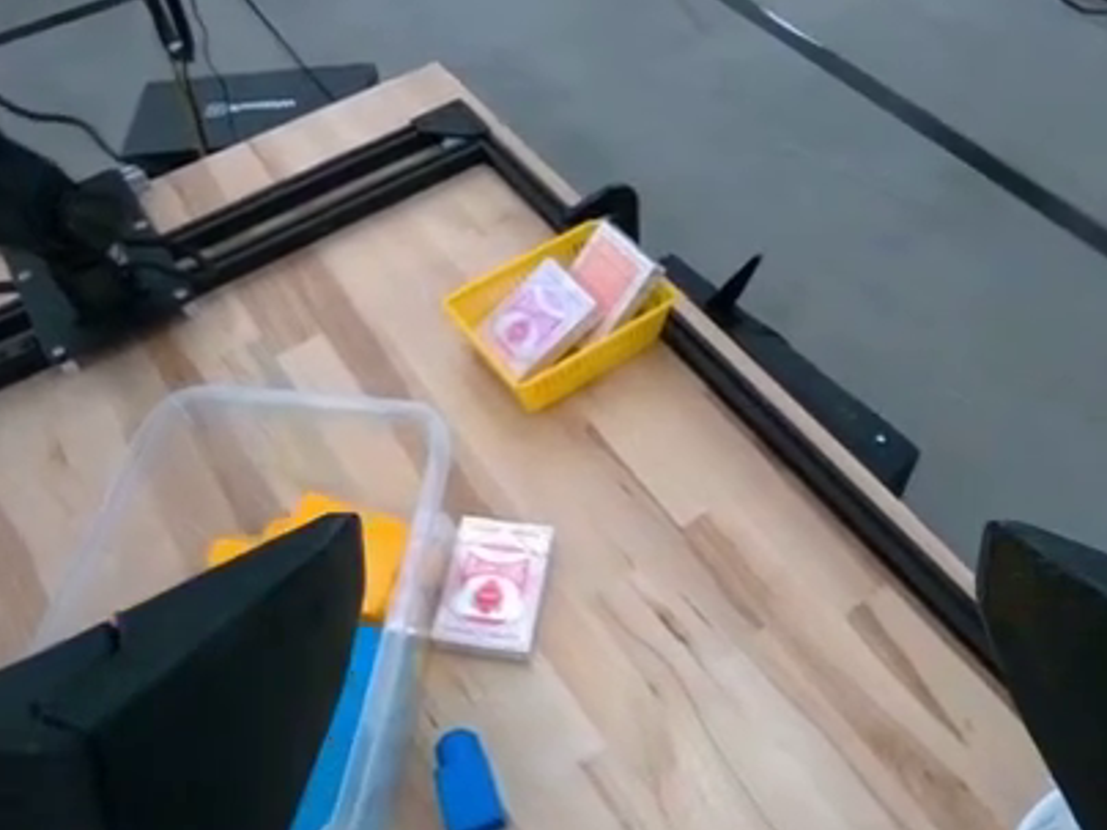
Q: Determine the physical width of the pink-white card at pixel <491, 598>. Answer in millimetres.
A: 63 mm.
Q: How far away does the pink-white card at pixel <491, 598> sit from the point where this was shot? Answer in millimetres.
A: 595 mm.
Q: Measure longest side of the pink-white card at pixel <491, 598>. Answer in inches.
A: 3.6 in.
